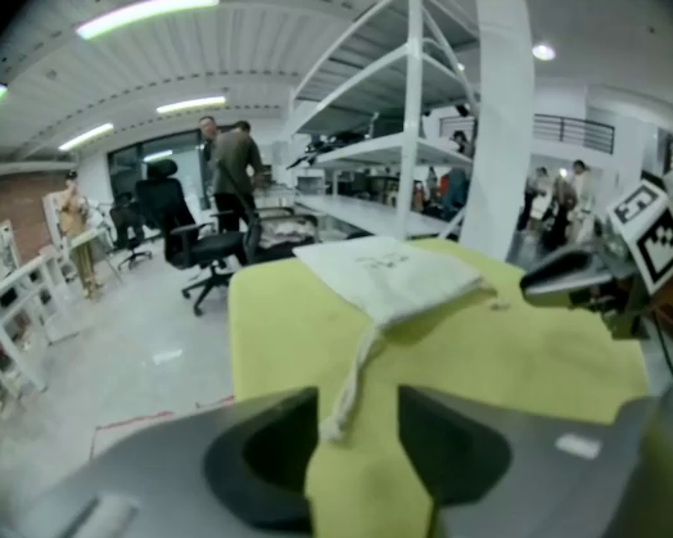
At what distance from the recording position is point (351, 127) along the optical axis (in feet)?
5.956

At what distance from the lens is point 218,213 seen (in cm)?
152.3

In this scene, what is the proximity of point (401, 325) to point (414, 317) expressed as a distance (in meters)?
0.025

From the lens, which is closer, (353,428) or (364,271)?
(353,428)

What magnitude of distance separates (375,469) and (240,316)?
0.727 ft

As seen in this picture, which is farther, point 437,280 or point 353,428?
point 437,280

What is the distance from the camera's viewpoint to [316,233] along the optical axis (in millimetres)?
1144

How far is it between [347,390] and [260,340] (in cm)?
11.1

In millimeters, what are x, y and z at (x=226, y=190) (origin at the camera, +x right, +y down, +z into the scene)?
(-880, -638, 1438)

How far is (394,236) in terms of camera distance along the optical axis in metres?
0.854

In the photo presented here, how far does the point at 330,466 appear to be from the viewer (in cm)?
8.7

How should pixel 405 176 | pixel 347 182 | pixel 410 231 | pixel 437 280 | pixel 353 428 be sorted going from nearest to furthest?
pixel 353 428 < pixel 437 280 < pixel 405 176 < pixel 410 231 < pixel 347 182

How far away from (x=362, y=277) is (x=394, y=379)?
0.527 ft

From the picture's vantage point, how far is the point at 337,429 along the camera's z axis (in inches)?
4.29

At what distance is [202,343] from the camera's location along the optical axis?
105.6 cm

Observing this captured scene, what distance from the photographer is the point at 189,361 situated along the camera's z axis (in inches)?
36.27

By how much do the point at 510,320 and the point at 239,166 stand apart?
1.903m

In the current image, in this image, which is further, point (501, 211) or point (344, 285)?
point (501, 211)

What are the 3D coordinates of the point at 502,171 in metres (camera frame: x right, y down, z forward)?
(0.775, -0.501, 0.695)

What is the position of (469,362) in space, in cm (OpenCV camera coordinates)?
(13.7, 9.5, 15.7)

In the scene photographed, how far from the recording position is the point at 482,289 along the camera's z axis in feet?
0.936

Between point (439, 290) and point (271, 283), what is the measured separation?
0.846ft

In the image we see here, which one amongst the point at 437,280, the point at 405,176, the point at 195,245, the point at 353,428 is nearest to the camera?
the point at 353,428
